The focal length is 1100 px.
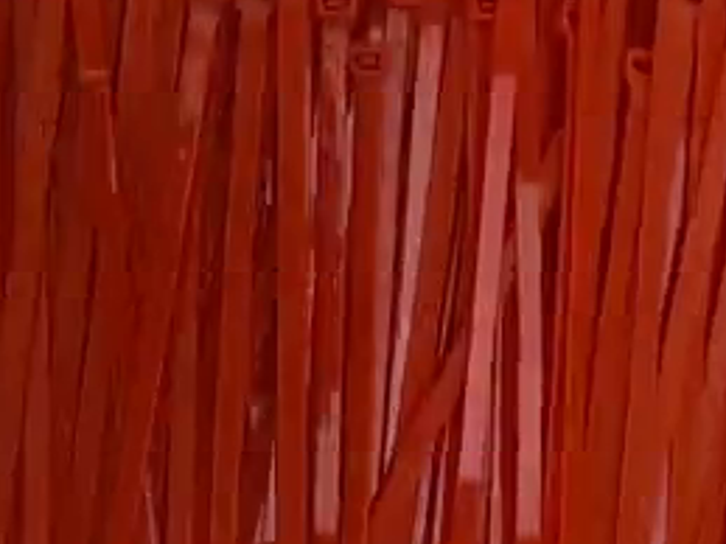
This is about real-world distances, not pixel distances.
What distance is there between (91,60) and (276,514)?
10.7cm

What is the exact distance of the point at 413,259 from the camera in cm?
24.7

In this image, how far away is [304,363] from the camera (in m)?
0.242

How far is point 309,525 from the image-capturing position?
0.821ft

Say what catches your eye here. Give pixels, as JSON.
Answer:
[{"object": "cable ties", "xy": [365, 239]}]

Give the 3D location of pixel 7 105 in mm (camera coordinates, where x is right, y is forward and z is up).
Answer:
(-77, 233, 36)

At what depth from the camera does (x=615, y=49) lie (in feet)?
0.806

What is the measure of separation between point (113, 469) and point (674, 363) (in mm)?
129

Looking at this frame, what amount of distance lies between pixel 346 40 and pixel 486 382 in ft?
0.270

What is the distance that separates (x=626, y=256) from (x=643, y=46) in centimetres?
4.8

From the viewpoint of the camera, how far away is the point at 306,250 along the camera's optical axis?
0.785 ft

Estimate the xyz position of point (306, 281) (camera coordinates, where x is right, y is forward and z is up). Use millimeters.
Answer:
(-12, 240, -2)

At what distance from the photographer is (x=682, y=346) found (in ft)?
0.840

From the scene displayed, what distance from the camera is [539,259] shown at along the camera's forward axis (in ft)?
0.808

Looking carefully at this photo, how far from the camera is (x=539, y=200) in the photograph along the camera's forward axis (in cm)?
24.6
